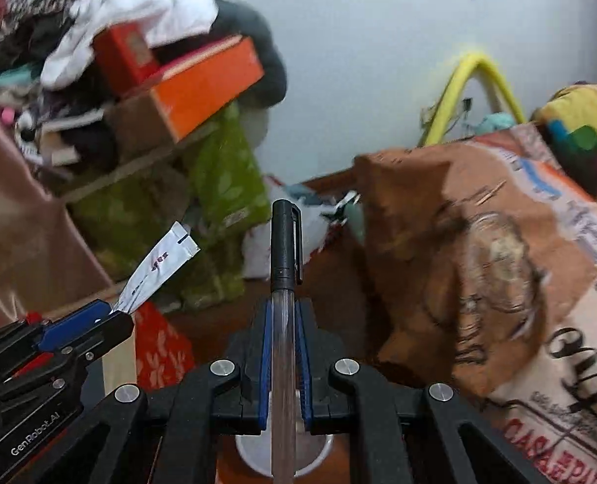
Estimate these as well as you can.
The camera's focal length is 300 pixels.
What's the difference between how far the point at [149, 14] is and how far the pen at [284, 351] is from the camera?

25.8 centimetres

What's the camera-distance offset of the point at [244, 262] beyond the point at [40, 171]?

54.6 centimetres

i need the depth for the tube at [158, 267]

18.0 centimetres

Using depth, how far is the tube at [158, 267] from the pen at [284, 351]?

10.9 centimetres

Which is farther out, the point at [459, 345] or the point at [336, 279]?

the point at [336, 279]

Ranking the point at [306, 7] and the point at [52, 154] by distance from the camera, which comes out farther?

the point at [306, 7]

